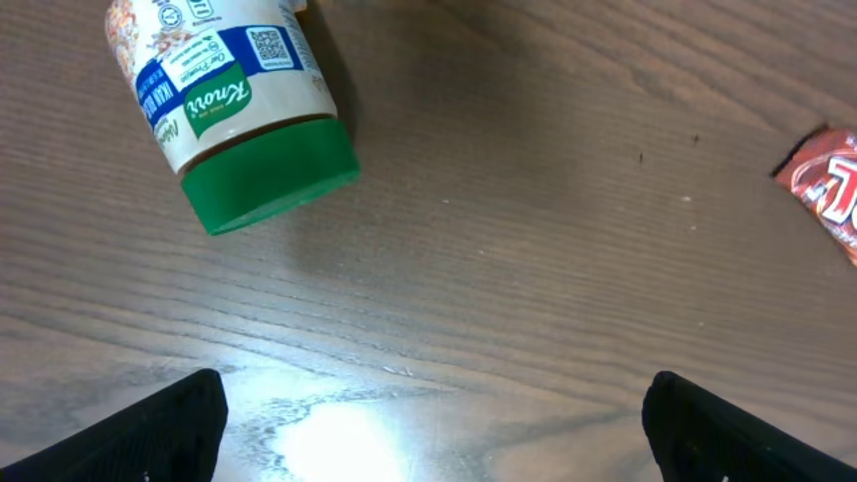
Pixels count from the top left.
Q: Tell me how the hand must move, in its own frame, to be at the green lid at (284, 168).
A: Left: 5.1 centimeters, up: 2.8 centimeters, forward: 7.7 centimeters
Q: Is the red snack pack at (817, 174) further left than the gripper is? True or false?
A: False
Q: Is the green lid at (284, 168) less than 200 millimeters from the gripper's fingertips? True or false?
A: True
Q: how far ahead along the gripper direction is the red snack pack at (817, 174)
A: 17.8 centimeters
